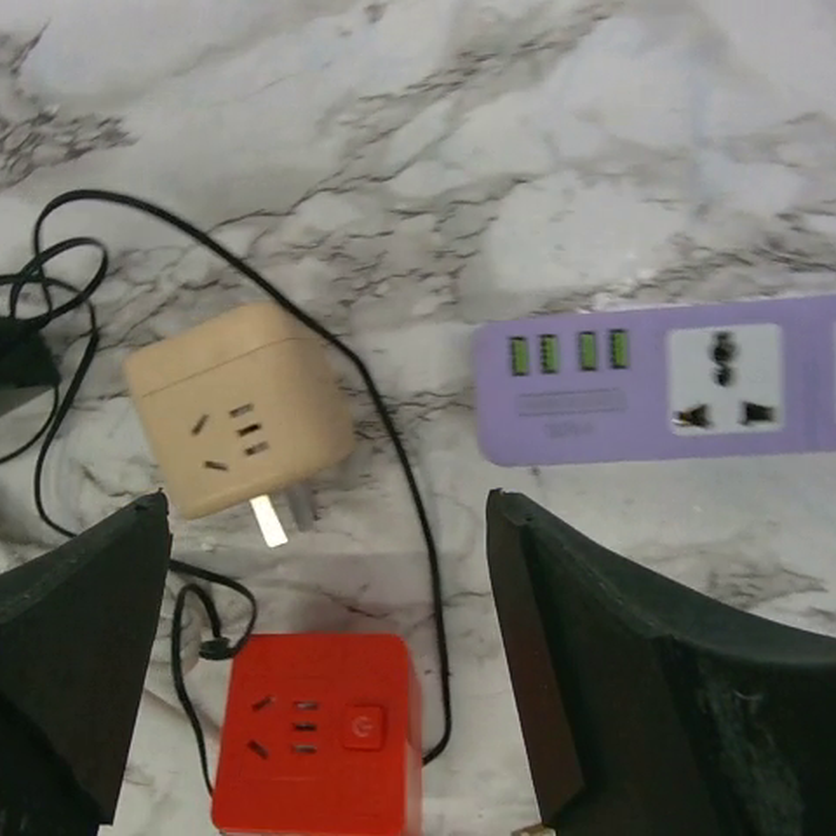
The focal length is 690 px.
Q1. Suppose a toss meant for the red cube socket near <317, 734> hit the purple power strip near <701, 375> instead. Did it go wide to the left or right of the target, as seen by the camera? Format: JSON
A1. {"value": "right"}

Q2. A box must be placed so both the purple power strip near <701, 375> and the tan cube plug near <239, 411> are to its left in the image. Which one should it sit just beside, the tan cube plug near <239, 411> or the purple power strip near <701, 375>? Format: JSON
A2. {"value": "the purple power strip"}

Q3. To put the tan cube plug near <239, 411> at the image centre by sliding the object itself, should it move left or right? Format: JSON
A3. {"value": "right"}

